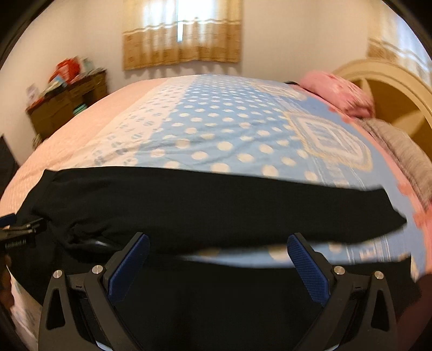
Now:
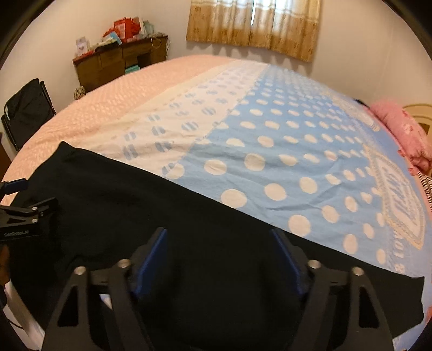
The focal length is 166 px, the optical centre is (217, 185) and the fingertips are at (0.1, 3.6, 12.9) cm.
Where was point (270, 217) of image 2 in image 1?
[197, 168]
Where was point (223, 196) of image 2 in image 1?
[164, 166]
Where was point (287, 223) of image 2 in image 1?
[210, 168]
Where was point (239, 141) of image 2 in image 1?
[171, 135]
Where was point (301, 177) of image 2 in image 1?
[218, 143]
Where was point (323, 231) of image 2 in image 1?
[241, 167]
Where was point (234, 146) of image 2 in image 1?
[168, 138]
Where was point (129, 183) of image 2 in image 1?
[104, 176]
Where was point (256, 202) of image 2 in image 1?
[186, 163]
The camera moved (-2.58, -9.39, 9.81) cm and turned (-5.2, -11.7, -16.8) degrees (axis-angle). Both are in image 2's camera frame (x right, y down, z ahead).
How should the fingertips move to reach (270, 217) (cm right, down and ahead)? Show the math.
Same point in image 1: (197, 168)
Lens distortion: small
Without the rotation = (197, 168) rotated by (5.2, 11.7, 16.8) degrees = (239, 153)
Shift in y = 153 - 217 = -64 px
Pixels from centre = 153 - 185 = -32 px
Depth = (focal length · move down - pixels from centre · move ahead) / shift = (166 · (-9.39) - (-32) · 9.81) / (-64) = (-1558.74 - (-313.92)) / (-64) = -1244.82 / (-64) = 19.5 cm
Right of the camera ≈ 6.6 cm
Down from the camera ≈ 3.9 cm
From the fingertips = (right, down, depth) - fingertips = (6.6, 3.9, 19.5) - (0.1, 3.6, 12.9) = (6.5, 0.3, 6.6) cm
Between the fingers? no
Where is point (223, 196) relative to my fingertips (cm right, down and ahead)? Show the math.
Same point in image 1: (164, 166)
Lens distortion: small
Without the rotation = (164, 166) rotated by (5.2, 11.7, 16.8) degrees = (208, 142)
Shift in y = 142 - 196 = -54 px
Pixels from centre = 142 - 185 = -43 px
Depth = (focal length · move down - pixels from centre · move ahead) / shift = (166 · (-9.39) - (-43) · 9.81) / (-54) = (-1558.74 - (-421.83)) / (-54) = -1136.91 / (-54) = 21.1 cm
Right of the camera = (x - centre x) · depth / focal length = (223 - 217) · 21.1 / 166 = 0.8 cm
Down from the camera = (y - centre y) · depth / focal length = (196 - 185) · 21.1 / 166 = 1.4 cm
From the fingertips = (right, down, depth) - fingertips = (0.8, 1.4, 21.1) - (0.1, 3.6, 12.9) = (0.7, -2.2, 8.2) cm
Between the fingers? no
